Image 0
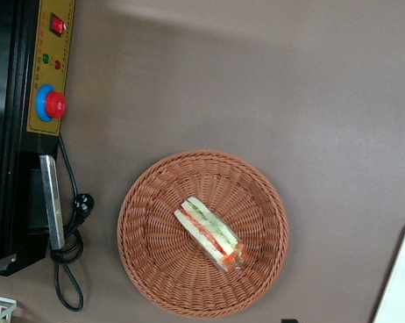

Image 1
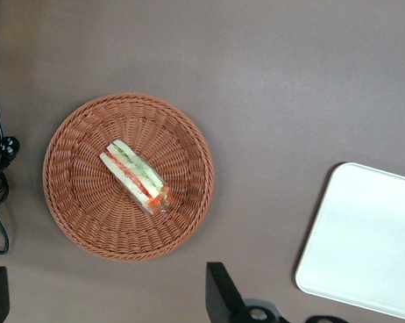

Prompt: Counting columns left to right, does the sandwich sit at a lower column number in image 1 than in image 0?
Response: yes

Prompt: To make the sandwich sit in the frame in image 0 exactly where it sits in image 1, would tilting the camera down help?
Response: yes

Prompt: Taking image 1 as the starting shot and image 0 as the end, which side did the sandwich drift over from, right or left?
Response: left

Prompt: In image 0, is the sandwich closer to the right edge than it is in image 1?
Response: yes

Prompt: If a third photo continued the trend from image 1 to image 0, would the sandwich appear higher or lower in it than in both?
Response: lower

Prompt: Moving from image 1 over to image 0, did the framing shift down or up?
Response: up

